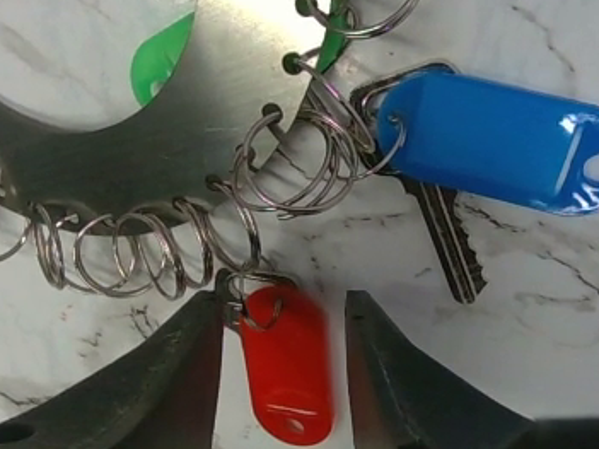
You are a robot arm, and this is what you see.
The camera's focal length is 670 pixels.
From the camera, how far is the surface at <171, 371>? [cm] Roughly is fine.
approx. 10 centimeters

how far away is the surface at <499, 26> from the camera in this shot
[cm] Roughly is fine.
approx. 12 centimeters

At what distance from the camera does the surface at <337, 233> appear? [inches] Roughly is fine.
approx. 6 inches

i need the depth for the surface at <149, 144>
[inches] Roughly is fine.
approx. 6 inches

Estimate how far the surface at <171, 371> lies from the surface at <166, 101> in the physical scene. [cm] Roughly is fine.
approx. 7 centimeters

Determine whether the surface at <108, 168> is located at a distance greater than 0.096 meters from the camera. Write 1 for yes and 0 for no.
1

